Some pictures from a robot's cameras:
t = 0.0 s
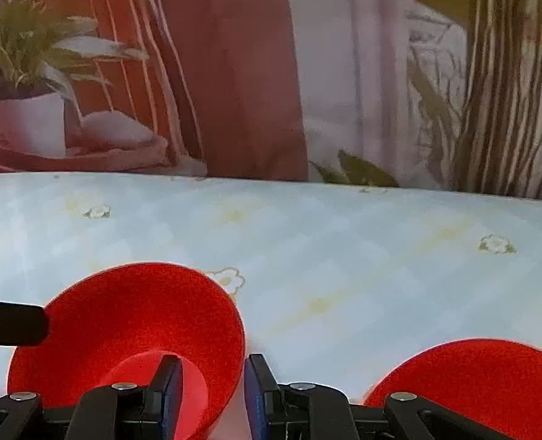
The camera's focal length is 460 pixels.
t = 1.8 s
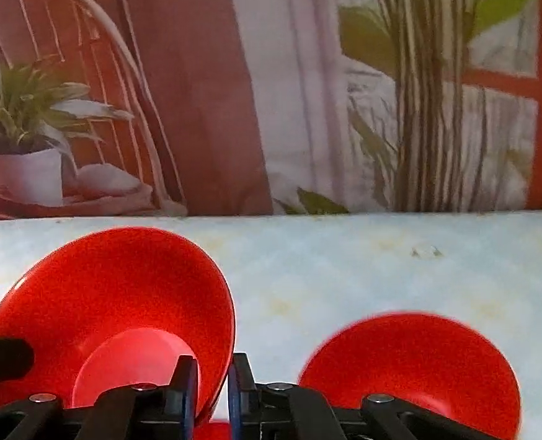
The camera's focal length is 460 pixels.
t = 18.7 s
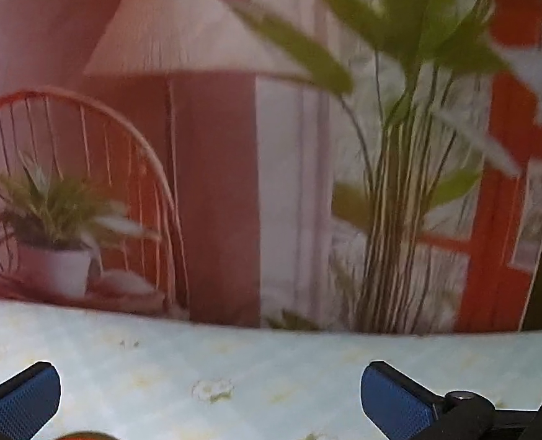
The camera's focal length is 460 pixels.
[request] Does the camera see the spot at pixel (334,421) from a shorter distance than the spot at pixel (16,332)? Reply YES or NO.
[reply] YES
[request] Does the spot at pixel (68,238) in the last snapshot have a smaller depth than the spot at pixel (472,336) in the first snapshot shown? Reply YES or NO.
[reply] NO
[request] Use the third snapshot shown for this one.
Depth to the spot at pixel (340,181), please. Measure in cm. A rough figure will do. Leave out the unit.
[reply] 58
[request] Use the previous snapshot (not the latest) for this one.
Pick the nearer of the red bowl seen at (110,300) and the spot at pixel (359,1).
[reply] red bowl seen at (110,300)
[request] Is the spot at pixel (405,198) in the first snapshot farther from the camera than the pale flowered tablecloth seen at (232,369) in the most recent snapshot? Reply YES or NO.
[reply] NO
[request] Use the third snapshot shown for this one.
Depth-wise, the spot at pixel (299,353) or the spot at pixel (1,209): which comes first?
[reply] spot at pixel (299,353)
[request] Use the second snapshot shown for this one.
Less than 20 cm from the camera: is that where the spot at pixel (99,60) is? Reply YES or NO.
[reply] NO
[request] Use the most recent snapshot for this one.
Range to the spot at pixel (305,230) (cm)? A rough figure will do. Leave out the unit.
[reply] 61
